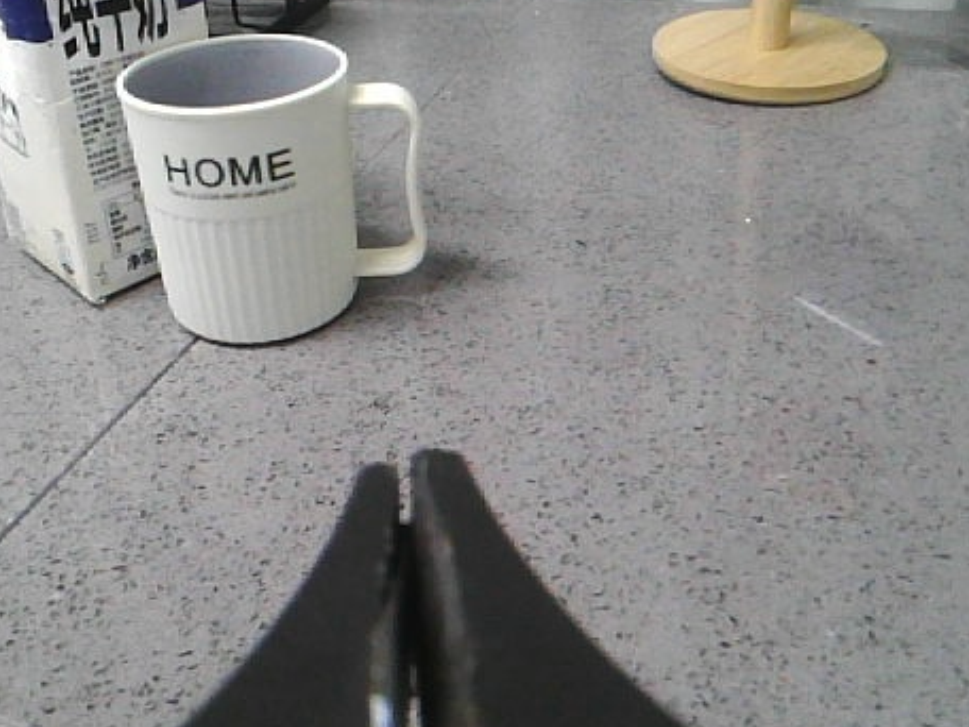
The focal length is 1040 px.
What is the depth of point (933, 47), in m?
0.624
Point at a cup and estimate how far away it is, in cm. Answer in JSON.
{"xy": [236, 120], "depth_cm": 34.6}
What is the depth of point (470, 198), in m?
0.493
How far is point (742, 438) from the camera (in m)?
0.332
